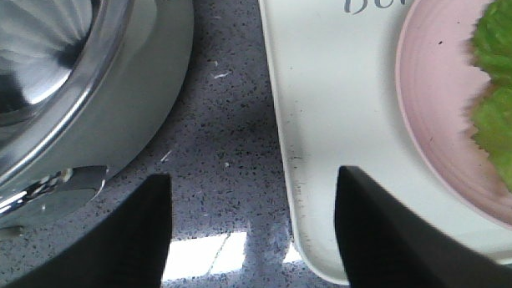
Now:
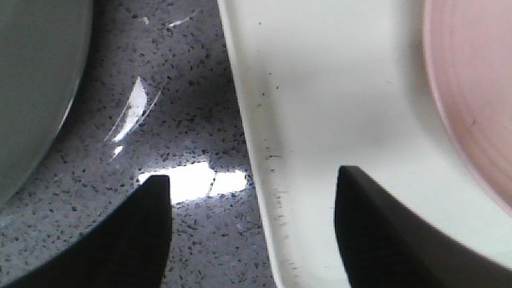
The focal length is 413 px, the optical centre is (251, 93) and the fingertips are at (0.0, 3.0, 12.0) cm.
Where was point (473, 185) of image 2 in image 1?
[435, 183]
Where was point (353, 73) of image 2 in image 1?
[352, 104]
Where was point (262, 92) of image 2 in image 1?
[290, 113]
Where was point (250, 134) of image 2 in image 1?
[283, 139]
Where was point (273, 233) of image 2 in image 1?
[295, 211]
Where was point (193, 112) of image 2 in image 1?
[242, 125]
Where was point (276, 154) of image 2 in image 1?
[299, 156]
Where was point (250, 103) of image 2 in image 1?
[283, 120]
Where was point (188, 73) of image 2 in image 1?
[241, 99]
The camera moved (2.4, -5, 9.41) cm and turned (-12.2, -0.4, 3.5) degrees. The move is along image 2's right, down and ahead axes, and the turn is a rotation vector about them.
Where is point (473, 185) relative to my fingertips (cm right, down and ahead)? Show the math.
Same point in image 1: (435, 183)
Lens distortion: small
Corrected for the turn = (435, 183) rotated by (12.2, 0.4, -3.5) degrees = (437, 83)
Shift in y = 83 - 185 = -102 px
Pixels from centre = 83 - 93 = -10 px
Depth = (focal length * move down - pixels from centre * move ahead) / shift = (413 * (-5) - (-10) * 9.41) / (-102) = (-2065 - (-94.1)) / (-102) = -1970.9 / (-102) = 19.3 cm
Right of the camera = (x - centre x) * depth / focal length = (473 - 251) * 19.3 / 413 = 10.4 cm
Down from the camera = (y - centre y) * depth / focal length = (185 - 93) * 19.3 / 413 = 4.3 cm
Offset = (right, down, depth) - fingertips = (10.4, 4.3, 19.3) - (0.0, 3.0, 12.0) = (10.4, 1.3, 7.3) cm
If I closed now, would that point be between the fingertips? no
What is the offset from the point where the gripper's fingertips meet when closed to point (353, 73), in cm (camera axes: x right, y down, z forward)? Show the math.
Same point in image 1: (352, 104)
Lens distortion: small
Corrected for the turn = (352, 104) rotated by (12.2, 0.4, -3.5) degrees = (355, 9)
Shift in y = 9 - 73 = -64 px
Pixels from centre = 9 - 93 = -84 px
Depth = (focal length * move down - pixels from centre * move ahead) / shift = (413 * (-5) - (-84) * 9.41) / (-64) = (-2065 - (-790.44)) / (-64) = -1274.56 / (-64) = 19.9 cm
Right of the camera = (x - centre x) * depth / focal length = (353 - 251) * 19.9 / 413 = 4.9 cm
Down from the camera = (y - centre y) * depth / focal length = (73 - 93) * 19.9 / 413 = -1.0 cm
Offset = (right, down, depth) - fingertips = (4.9, -1.0, 19.9) - (0.0, 3.0, 12.0) = (4.9, -4.0, 7.9) cm
If I closed now, would that point be between the fingertips? no
